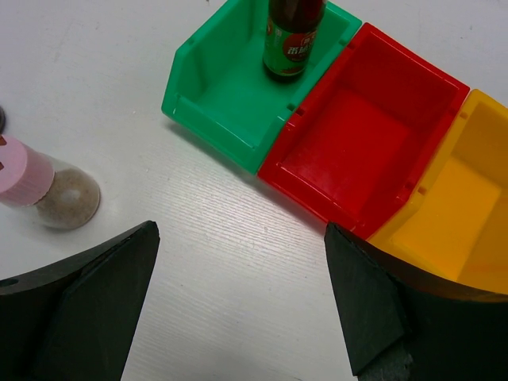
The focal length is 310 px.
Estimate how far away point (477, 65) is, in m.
0.40
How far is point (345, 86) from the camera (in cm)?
35.8
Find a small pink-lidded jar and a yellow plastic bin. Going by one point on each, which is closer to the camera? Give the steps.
Small pink-lidded jar: pixel (43, 186), depth ≈ 23.7 cm
Yellow plastic bin: pixel (450, 229), depth ≈ 33.2 cm
Depths: 23.7 < 33.2
Closer: small pink-lidded jar
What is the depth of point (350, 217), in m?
0.28
